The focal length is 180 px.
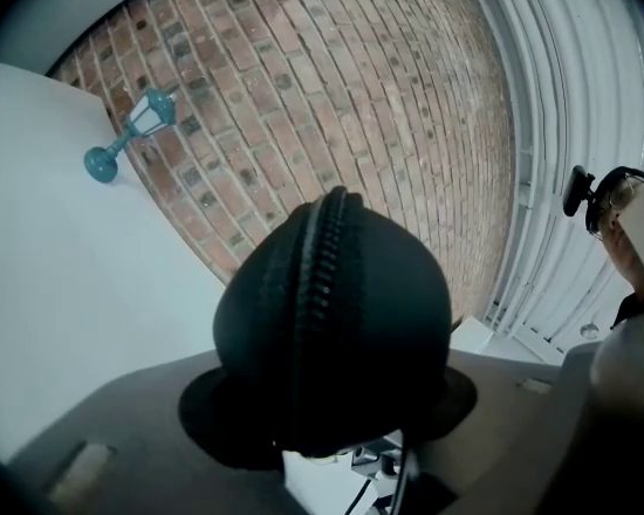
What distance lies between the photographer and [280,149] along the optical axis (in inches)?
14.82

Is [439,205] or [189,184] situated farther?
[439,205]

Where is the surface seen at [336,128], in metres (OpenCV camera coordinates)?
(0.037, -0.335, 0.392)

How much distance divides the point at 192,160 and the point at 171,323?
342 mm

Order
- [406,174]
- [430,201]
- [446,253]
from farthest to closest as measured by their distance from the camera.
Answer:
[446,253], [430,201], [406,174]

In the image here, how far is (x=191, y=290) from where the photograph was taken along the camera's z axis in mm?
327

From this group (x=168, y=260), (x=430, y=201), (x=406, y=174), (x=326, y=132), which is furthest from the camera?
(x=430, y=201)

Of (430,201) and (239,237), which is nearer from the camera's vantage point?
(239,237)

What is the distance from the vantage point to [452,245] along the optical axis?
78.6cm

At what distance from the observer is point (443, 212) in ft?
2.16

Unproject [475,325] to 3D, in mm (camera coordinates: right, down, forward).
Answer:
(1296, 596, 1163)

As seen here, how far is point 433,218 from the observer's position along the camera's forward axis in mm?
653

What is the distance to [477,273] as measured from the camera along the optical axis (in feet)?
3.57

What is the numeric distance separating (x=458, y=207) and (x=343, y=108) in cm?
68.2

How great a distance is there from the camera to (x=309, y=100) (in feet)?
1.12

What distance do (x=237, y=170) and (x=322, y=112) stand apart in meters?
0.25

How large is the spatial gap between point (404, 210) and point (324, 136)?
0.37 metres

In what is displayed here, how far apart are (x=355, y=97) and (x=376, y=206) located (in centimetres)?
32.6

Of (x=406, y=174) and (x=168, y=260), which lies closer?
(x=168, y=260)

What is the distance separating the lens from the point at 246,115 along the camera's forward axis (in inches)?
12.43

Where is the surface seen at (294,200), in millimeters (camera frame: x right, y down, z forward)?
(-72, -149, 446)

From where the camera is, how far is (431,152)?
1.682 ft

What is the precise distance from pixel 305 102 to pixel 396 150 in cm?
30.6
